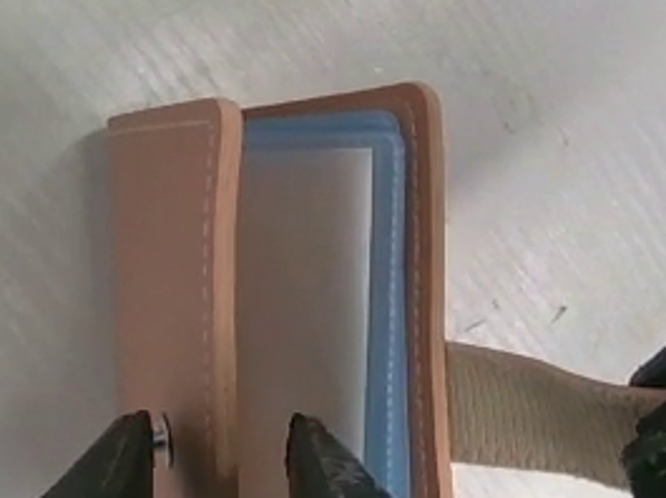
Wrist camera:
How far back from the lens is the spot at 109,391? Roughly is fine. 20 cm
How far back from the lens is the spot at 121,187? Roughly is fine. 19 cm
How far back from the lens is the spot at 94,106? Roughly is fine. 20 cm
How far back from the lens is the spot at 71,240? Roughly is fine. 20 cm
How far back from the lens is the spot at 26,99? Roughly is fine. 19 cm
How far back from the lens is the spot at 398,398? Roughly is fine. 16 cm
